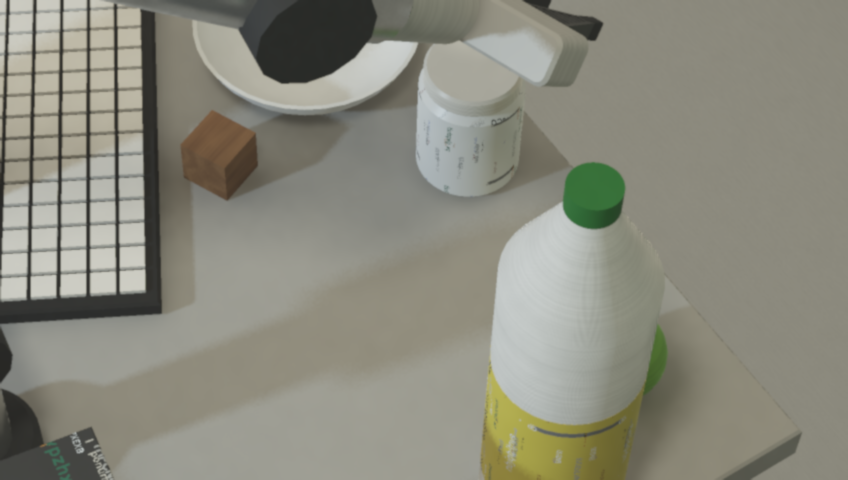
Set the gripper width for the block at column 219, row 155: how wide is it?
A: 0.05 m
B: 0.03 m
A
Work out which of the block at column 219, row 155 and the bottle is closer to the camera.
A: the block
B: the bottle
B
So how far is the keyboard at column 78, row 161 from the bottle at column 571, row 338?
A: 0.24 m
B: 0.47 m
C: 1.75 m
D: 0.90 m
B
